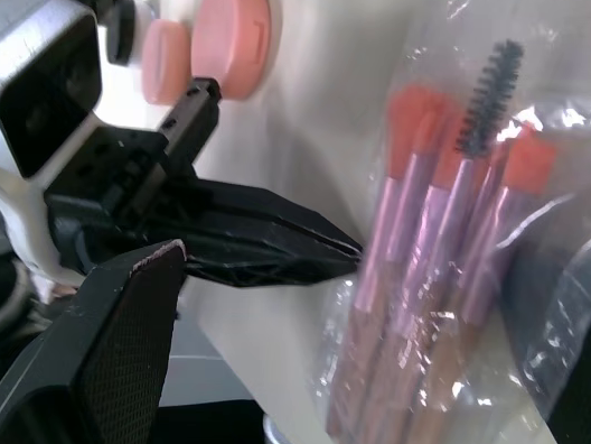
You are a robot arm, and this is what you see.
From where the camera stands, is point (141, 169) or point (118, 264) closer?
Point (118, 264)
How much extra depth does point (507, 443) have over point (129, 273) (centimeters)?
2.0 cm
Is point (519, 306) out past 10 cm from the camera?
No
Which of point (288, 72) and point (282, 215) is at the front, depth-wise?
Point (282, 215)
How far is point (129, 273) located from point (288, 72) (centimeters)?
12.1 cm
